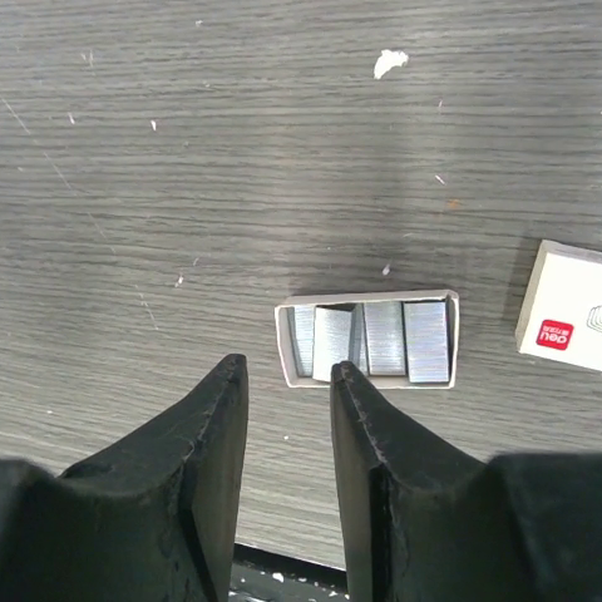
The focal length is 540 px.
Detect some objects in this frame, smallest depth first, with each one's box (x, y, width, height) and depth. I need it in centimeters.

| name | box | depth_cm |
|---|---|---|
| silver staple strip | [404, 301, 46, 83] | 16.8 |
| silver staple strip | [312, 307, 40, 74] | 17.8 |
| silver staple strip | [362, 301, 44, 75] | 18.1 |
| open white tray | [275, 290, 184, 99] | 18.4 |
| silver staple strip | [290, 306, 25, 72] | 18.6 |

